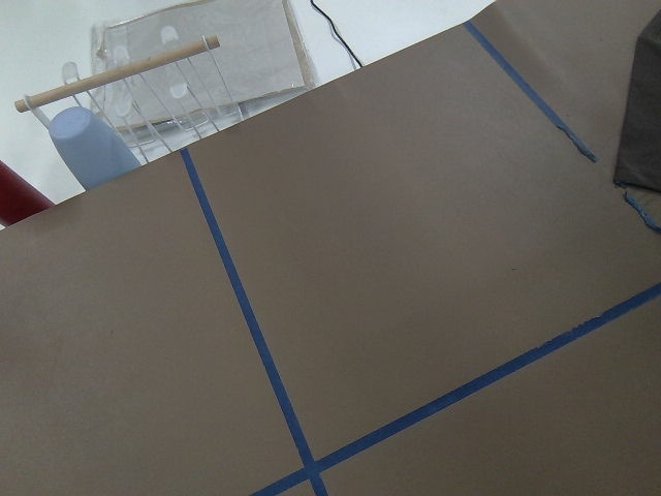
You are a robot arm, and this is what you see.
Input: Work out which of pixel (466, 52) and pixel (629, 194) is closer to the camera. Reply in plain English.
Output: Out of pixel (466, 52) and pixel (629, 194), closest to the camera is pixel (629, 194).
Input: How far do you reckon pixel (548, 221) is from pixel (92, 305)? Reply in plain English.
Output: The straight-line distance between pixel (548, 221) and pixel (92, 305) is 0.491 m.
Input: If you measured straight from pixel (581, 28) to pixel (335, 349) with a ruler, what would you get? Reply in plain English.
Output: The Euclidean distance from pixel (581, 28) to pixel (335, 349) measures 0.506 m.
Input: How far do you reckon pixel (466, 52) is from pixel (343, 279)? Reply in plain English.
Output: Pixel (466, 52) and pixel (343, 279) are 0.341 m apart.
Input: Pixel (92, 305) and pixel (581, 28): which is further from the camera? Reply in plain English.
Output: Of the two, pixel (92, 305) and pixel (581, 28), the farther is pixel (581, 28).
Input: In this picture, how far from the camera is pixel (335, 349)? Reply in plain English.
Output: The distance between the lens and pixel (335, 349) is 0.467 m.
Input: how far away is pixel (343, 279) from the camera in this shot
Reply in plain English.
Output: Pixel (343, 279) appears at a camera distance of 0.497 m.
